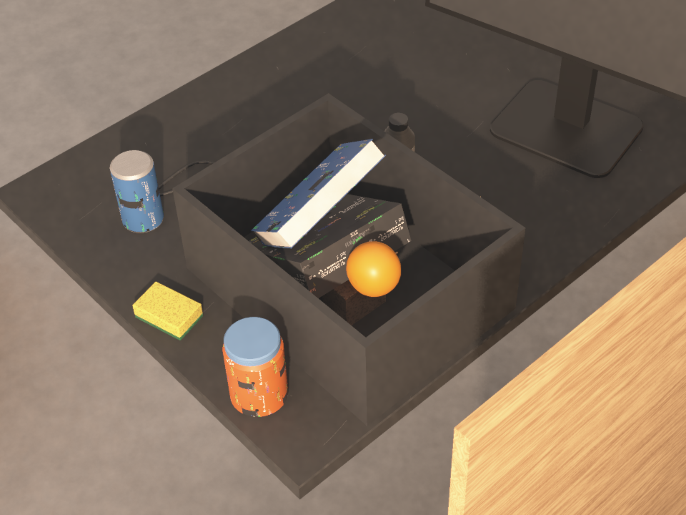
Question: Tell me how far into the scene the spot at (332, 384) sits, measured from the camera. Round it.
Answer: Around 1.6 m.

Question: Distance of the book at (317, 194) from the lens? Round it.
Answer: Around 1.6 m.

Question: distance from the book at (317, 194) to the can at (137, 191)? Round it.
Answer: Approximately 0.3 m.

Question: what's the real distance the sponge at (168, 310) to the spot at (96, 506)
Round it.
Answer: approx 1.0 m

